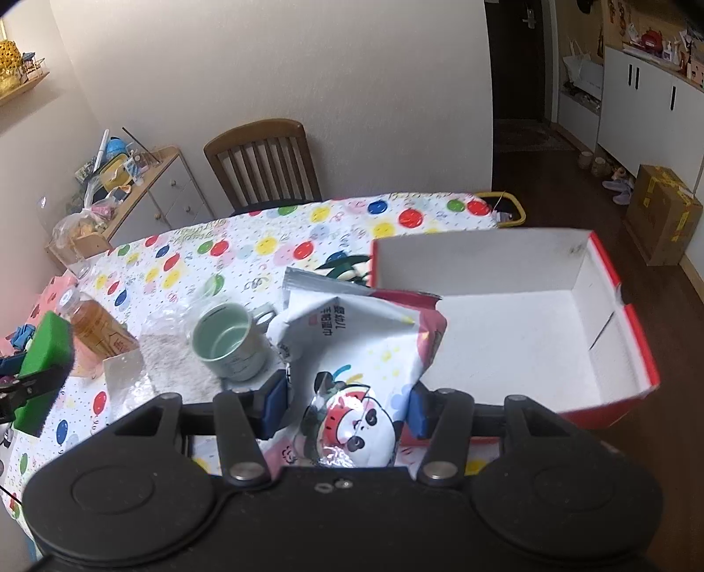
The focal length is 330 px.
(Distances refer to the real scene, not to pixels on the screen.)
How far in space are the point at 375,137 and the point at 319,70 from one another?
346 mm

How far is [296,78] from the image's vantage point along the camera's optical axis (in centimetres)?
97.5

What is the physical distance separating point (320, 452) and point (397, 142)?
50.03 inches

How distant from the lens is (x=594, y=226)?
141.5 cm

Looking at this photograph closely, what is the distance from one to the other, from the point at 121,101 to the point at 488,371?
5.143 feet

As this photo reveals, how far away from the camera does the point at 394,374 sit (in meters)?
0.120

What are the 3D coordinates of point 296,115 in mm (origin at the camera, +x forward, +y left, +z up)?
(1093, 184, 700)

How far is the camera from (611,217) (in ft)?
4.665

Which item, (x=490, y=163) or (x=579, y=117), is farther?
(x=579, y=117)

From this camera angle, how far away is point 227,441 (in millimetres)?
67

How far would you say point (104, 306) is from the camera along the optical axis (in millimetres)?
608

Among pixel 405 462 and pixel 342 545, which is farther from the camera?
pixel 405 462

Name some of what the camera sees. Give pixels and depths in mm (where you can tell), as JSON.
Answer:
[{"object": "green mug", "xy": [229, 343]}, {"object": "open red box", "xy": [519, 317], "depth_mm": 381}, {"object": "balloon-print tablecloth", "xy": [264, 247], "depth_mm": 587}, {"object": "grey cloth", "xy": [172, 361], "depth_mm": 429}]

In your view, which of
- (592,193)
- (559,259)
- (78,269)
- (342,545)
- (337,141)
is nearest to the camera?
(342,545)

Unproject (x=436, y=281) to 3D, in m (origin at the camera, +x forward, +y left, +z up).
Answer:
(0.408, -0.117, 0.025)

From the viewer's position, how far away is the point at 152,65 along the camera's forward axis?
86.2 cm

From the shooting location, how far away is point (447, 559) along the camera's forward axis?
35 millimetres

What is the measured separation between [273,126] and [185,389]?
1005 millimetres
